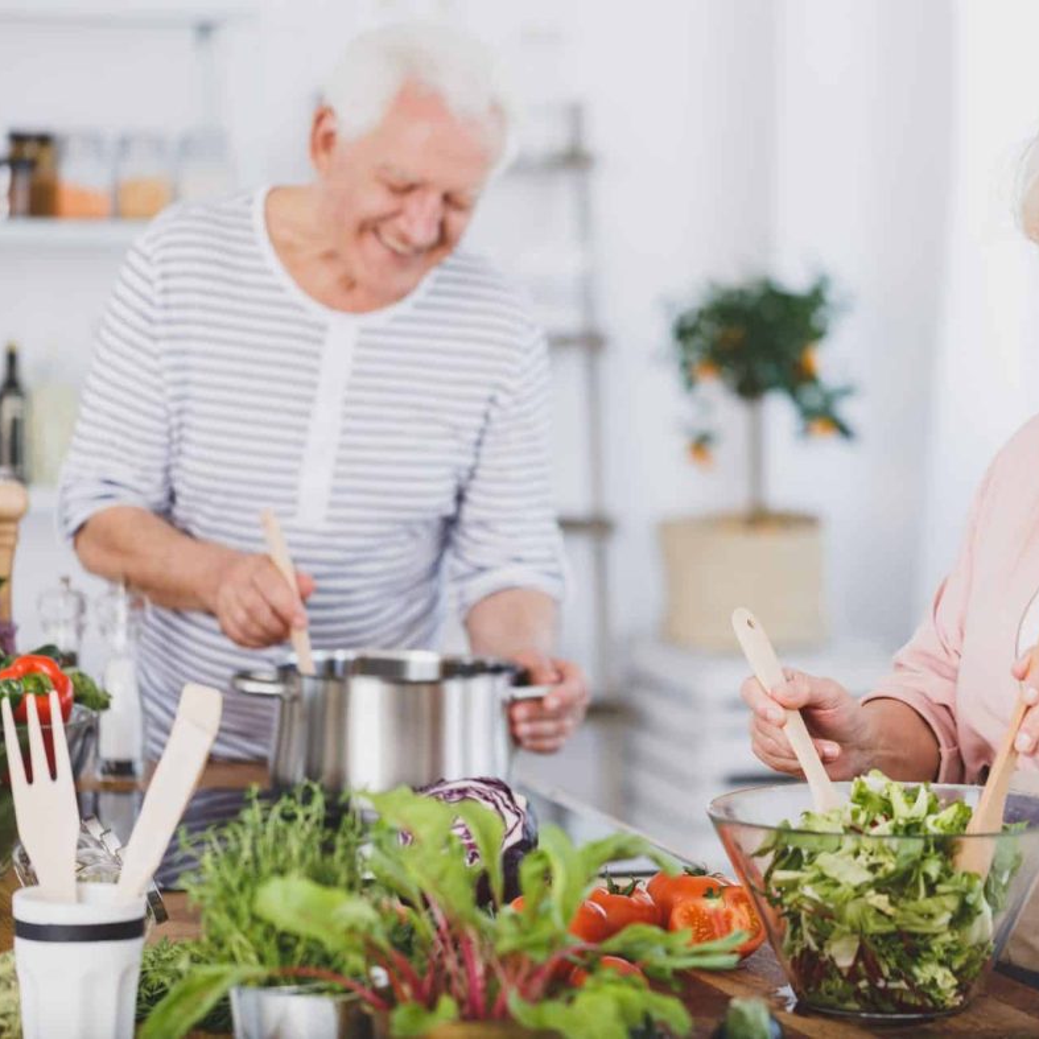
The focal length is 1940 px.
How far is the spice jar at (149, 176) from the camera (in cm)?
407.8
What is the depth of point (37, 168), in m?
4.055
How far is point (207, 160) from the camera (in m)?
4.094
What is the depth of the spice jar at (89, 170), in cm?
405.1
